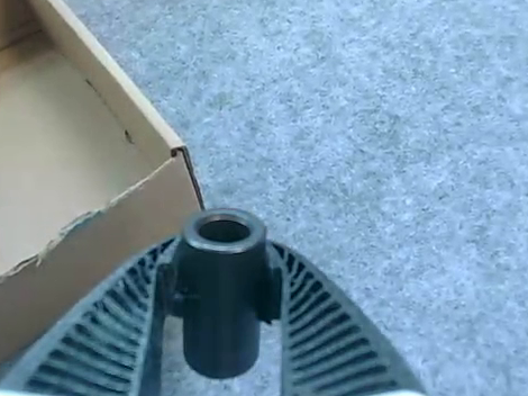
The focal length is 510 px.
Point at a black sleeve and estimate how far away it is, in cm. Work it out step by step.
Pixel: (220, 322)
Opposite edges: (224, 209), (224, 378)
Size in the image = 378 - 209 = 169 px
Actual size ≈ 4.1 cm
Depth = focal length · actual size / size in the image = 510 · 4.1 / 169 = 12.4 cm
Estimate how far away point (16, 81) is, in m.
0.253
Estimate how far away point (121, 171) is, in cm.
21.9
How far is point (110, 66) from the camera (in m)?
0.182
